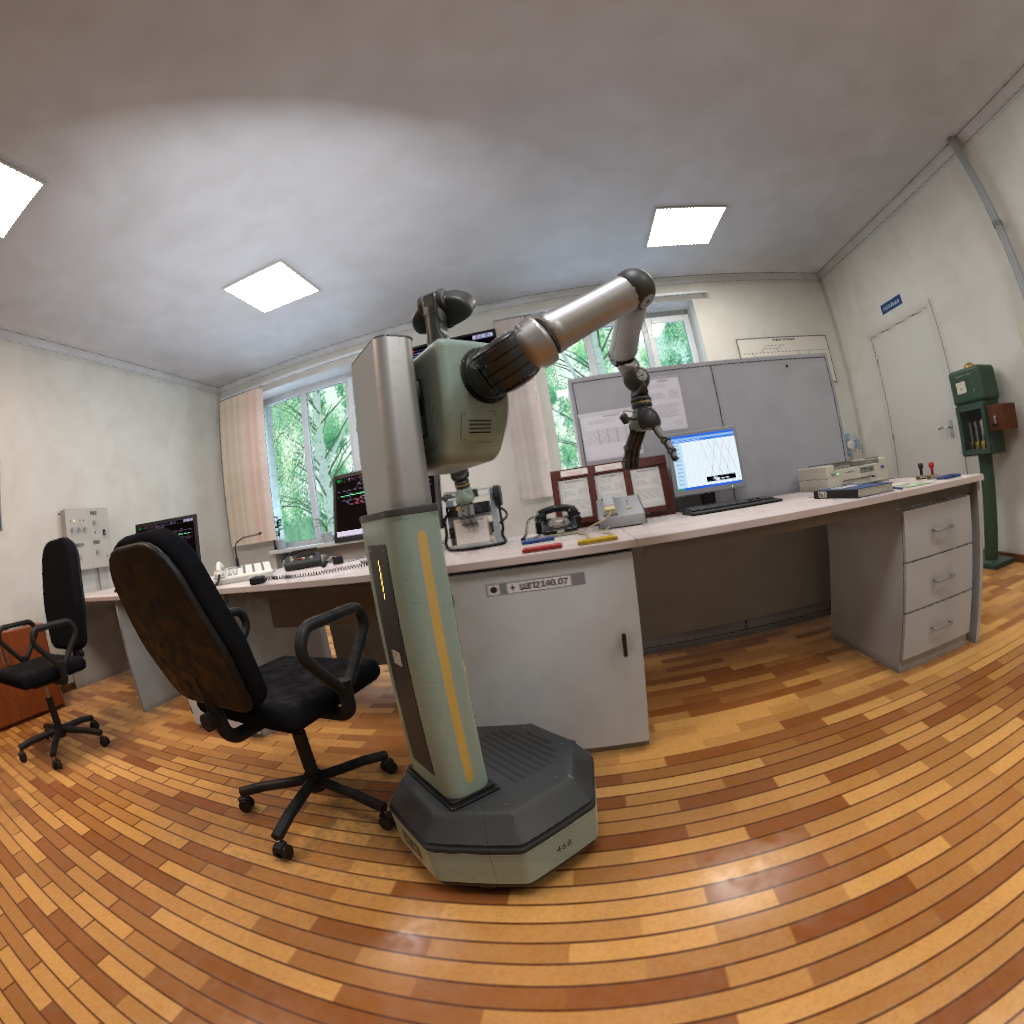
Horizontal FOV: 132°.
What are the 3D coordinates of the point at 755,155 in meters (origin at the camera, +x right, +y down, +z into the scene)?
(1.580, -2.313, 1.926)

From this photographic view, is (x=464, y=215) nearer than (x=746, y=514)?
No

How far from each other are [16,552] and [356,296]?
3613 mm

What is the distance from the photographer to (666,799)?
105.3cm

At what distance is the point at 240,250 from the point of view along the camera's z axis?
2283mm

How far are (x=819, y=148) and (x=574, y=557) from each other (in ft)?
10.241

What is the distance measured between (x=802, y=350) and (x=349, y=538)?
14.627 ft

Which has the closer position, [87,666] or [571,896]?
[571,896]

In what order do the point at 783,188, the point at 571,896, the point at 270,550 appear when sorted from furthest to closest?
1. the point at 270,550
2. the point at 783,188
3. the point at 571,896

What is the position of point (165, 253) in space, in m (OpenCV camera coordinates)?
(-2.300, -1.716, 1.967)

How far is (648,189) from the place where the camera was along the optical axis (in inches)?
94.81

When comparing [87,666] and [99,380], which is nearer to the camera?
[87,666]

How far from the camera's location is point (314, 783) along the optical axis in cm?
116.4

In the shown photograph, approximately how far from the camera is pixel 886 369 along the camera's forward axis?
296.4cm

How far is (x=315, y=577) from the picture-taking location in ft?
5.349

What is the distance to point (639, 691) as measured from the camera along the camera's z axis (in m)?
1.363

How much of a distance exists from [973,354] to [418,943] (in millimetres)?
4288

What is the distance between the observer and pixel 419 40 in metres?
1.096

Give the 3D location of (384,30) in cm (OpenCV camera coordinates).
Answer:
(-52.4, -198.0, 99.8)

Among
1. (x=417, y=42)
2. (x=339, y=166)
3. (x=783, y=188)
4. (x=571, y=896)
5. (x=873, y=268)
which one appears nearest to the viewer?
(x=571, y=896)

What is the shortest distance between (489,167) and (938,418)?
385.6cm

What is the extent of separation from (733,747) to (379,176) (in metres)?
3.224

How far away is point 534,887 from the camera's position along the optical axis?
2.623ft
